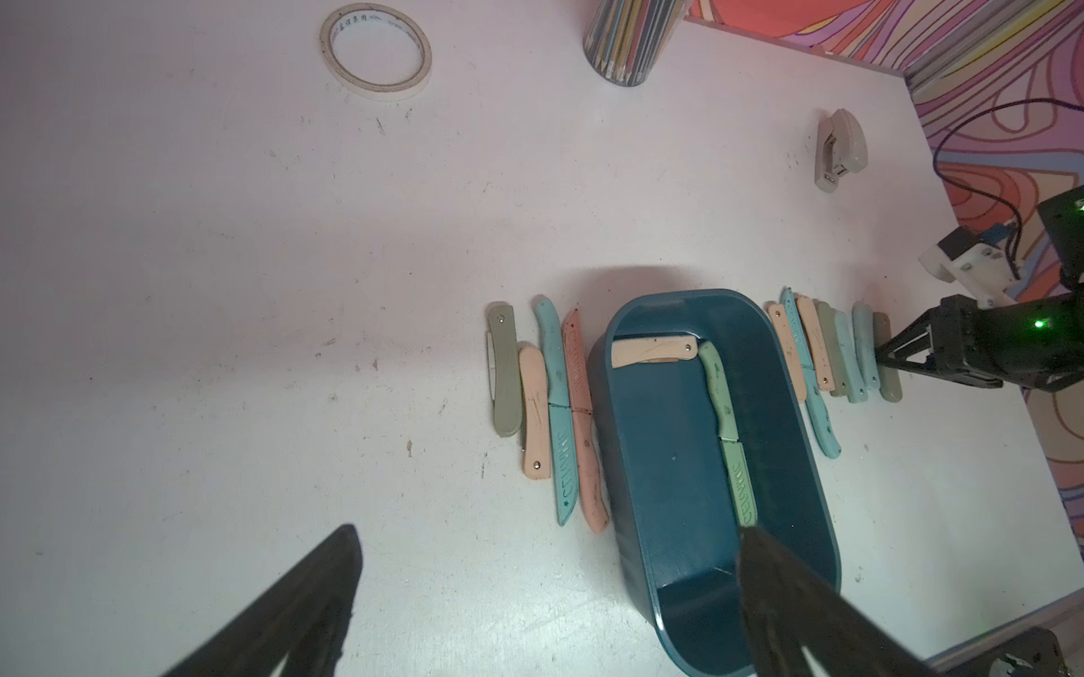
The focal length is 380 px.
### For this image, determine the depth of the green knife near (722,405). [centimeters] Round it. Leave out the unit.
34

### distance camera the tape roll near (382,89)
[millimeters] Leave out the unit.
329

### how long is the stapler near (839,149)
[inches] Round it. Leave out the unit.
4

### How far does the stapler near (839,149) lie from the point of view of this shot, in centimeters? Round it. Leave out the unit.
47

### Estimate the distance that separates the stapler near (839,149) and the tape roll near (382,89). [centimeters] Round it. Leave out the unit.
53

